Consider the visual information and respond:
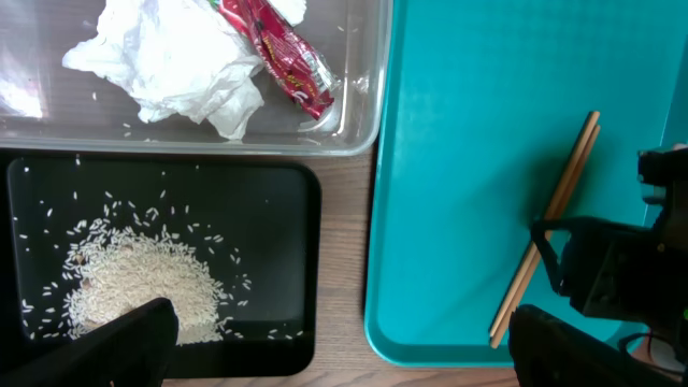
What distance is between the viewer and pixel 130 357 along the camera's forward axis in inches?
2.98

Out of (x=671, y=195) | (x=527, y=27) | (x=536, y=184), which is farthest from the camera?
(x=536, y=184)

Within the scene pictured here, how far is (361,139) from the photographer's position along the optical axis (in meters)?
0.216

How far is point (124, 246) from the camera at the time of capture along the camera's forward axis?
0.305 meters

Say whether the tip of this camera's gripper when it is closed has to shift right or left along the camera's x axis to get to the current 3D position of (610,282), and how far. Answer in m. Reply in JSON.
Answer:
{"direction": "right", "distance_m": 0.184}

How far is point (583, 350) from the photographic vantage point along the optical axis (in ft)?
0.224

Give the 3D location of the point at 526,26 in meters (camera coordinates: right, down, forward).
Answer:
(0.162, -0.151, 0.311)

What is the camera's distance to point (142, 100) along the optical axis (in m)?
0.255

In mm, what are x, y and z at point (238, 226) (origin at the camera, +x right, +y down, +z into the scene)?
(-96, 28, 314)

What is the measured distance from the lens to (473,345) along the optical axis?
36.1cm

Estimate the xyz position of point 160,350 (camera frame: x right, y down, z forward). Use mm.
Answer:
(-46, 39, 87)

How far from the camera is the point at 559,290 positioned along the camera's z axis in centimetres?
27.0

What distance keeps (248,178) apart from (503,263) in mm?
260

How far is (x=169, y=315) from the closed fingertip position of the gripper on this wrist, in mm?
46

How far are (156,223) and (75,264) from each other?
8.0cm

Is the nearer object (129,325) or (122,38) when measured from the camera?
(129,325)

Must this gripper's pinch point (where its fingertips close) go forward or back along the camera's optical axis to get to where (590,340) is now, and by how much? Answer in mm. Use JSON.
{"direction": "back", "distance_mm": 24}

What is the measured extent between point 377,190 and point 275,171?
92 mm

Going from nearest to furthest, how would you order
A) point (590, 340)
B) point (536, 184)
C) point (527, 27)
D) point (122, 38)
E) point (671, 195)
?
1. point (590, 340)
2. point (671, 195)
3. point (122, 38)
4. point (527, 27)
5. point (536, 184)

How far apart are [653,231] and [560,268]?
0.065 metres

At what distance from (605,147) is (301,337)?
1.149 feet

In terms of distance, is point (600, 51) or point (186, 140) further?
point (600, 51)

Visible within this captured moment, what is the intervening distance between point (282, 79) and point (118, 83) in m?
0.127

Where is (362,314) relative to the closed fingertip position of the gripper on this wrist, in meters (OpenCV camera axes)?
(0.018, 0.084, 0.249)

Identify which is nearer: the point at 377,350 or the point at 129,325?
the point at 129,325

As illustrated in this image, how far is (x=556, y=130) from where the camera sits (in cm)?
33.0

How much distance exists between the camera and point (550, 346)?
0.078 metres
